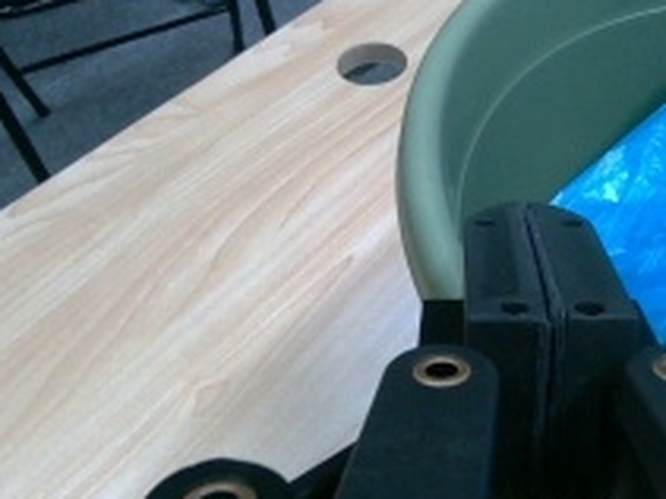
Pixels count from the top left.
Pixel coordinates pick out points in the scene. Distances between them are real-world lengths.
The Euclidean distance from the spot at pixel column 137, row 90 to the spot at pixel column 550, row 367 measures 1.55 metres.
The range from the camera to the spot at pixel column 137, row 90 is 1.53 metres.
Out of the spot at pixel column 127, row 440 and the spot at pixel column 118, row 26, the one further from the camera is the spot at pixel column 118, row 26.
In the real scene, the spot at pixel column 127, row 99 and the spot at pixel column 355, row 276 are separated by 1.26 metres, point to point.
Of the spot at pixel column 355, row 276 and the spot at pixel column 550, row 367, the camera is farther from the spot at pixel column 355, row 276.
The distance of the spot at pixel column 386, row 162 from the spot at pixel column 127, row 440 is about 0.21 metres.
